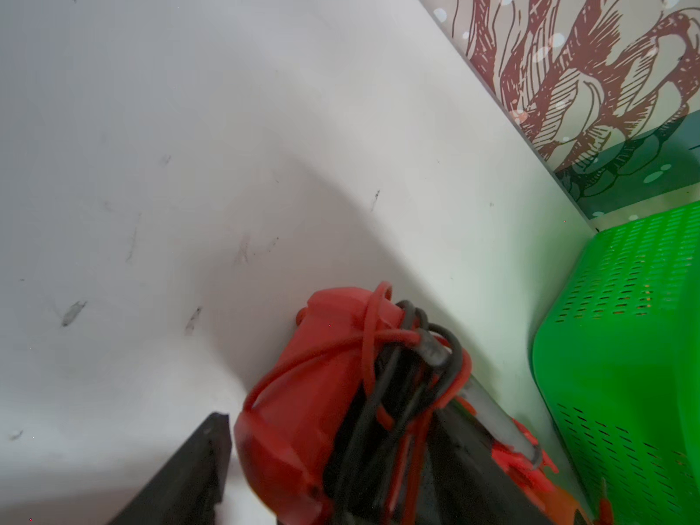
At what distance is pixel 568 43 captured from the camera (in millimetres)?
254

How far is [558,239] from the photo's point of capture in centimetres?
29.7

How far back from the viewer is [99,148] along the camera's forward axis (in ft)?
0.351

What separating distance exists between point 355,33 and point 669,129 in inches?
12.06

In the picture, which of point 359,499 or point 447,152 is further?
point 447,152

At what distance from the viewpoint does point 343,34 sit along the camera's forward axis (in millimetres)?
176

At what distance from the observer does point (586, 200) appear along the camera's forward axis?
0.368 m

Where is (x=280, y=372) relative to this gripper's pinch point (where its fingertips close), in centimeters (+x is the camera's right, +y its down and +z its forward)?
(-1.7, -1.4, 0.1)

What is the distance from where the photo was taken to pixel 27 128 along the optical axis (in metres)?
0.096

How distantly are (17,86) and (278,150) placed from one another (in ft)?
0.318

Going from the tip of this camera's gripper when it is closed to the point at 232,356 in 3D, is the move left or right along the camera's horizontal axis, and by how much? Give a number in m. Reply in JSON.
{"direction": "left", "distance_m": 0.046}

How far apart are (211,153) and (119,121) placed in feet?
0.116

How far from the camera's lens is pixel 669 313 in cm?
18.2

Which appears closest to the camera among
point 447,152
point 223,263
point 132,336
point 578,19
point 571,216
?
point 132,336

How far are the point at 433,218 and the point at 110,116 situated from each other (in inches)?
7.16

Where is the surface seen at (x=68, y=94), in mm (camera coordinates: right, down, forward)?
(-107, -60, 103)

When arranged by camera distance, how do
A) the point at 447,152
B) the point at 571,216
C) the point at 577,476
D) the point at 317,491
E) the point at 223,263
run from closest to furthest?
the point at 317,491
the point at 223,263
the point at 447,152
the point at 577,476
the point at 571,216

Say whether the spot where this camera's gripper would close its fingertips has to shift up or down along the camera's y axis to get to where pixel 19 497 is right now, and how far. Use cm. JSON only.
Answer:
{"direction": "down", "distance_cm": 2.3}

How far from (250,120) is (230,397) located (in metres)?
0.121

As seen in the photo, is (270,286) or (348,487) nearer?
(348,487)

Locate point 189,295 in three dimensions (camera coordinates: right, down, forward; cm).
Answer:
(-6.8, 1.3, 12.0)

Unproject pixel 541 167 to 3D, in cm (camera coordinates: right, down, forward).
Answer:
(18.1, -8.5, 29.2)

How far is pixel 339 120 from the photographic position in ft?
0.558

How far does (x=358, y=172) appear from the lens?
174 millimetres

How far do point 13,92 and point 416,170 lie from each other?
19.4cm

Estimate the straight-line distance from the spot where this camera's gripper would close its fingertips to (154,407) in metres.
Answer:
0.071

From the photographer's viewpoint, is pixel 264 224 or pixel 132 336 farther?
pixel 264 224
